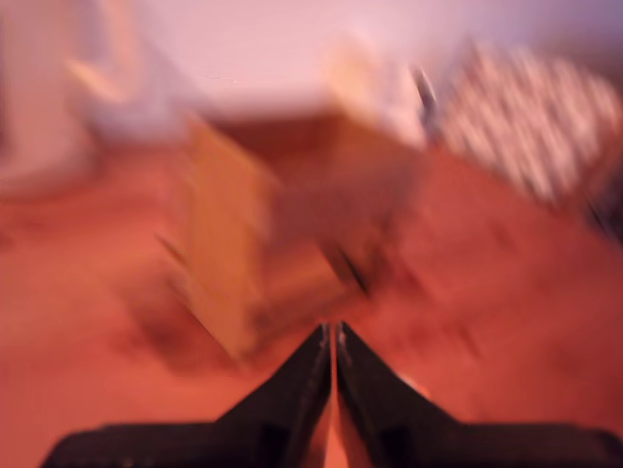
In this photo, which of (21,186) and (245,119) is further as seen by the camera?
(21,186)

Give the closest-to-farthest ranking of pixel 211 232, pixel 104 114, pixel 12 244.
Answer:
pixel 211 232 → pixel 12 244 → pixel 104 114

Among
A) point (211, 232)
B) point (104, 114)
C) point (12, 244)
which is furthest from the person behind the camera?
point (104, 114)

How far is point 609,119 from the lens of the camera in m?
0.636

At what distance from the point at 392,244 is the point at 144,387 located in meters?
0.302

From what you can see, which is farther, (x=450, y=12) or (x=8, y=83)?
(x=450, y=12)

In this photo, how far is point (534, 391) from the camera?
367mm

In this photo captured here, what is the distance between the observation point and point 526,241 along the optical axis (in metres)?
0.564

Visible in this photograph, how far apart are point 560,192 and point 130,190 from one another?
0.623 metres

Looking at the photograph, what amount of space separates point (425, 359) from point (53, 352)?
0.961 feet

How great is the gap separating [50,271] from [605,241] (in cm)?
65.4

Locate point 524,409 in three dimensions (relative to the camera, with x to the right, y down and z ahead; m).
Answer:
(0.168, 0.138, 0.351)

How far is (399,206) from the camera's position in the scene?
387mm

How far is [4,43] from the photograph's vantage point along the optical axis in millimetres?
418

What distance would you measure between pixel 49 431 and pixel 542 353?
1.297 feet

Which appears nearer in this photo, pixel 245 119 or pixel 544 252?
pixel 245 119

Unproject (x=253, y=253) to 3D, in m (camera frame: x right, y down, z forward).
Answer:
(-0.038, 0.013, 0.292)

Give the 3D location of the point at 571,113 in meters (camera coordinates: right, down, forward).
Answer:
(0.391, -0.182, 0.676)

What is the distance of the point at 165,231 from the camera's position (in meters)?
0.482

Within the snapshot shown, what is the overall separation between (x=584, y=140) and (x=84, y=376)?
2.306 ft

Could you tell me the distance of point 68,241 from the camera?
0.442 metres

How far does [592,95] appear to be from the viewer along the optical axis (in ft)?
2.136

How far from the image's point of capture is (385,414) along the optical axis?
7.8 cm
